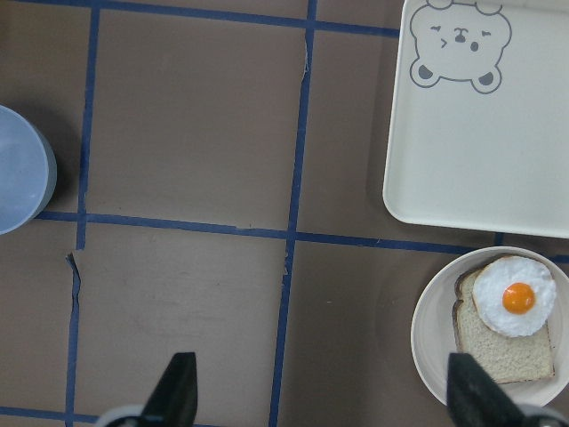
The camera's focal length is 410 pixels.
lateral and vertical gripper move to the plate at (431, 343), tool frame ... 153 millimeters to the right, then 127 millimeters down.
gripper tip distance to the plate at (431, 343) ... 365 millimeters.
